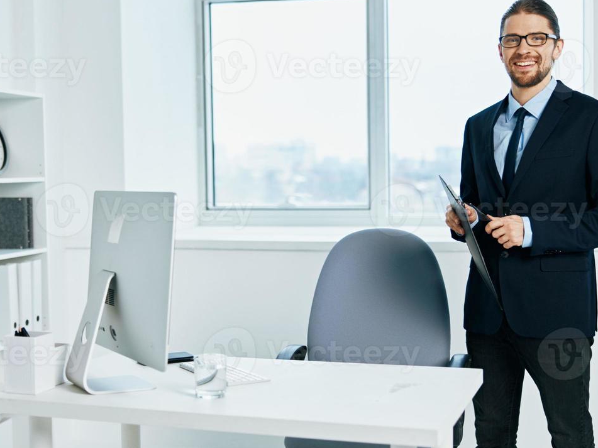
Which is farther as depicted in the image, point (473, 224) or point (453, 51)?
point (453, 51)

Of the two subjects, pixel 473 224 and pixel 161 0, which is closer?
pixel 473 224

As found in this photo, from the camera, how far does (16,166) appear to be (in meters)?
3.51

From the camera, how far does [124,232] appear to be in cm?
203

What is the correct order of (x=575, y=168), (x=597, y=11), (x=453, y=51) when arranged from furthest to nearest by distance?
(x=453, y=51), (x=597, y=11), (x=575, y=168)

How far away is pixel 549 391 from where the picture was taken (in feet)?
7.96

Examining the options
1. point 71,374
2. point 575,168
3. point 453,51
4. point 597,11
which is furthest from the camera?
point 453,51

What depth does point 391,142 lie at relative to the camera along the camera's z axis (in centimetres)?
411

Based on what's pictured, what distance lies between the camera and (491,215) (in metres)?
2.55

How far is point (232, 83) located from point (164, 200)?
98.1 inches

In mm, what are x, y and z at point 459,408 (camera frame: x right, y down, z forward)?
(367, 422, 1875)

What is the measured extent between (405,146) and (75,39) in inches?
66.1

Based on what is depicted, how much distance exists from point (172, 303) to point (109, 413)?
6.41 feet

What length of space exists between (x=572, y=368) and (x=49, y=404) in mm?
1466

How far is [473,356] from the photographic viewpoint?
262cm

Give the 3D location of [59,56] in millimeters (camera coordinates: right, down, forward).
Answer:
(-1133, -791, 3835)

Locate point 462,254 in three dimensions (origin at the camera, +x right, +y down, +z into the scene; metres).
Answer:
(0.69, 0.13, 3.48)

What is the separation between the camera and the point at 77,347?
2069 millimetres

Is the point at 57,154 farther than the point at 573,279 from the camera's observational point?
Yes

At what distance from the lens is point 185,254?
3.80m

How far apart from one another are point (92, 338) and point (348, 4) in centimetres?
267

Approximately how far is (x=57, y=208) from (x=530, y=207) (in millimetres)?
2299

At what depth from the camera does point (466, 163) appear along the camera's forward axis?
2759mm
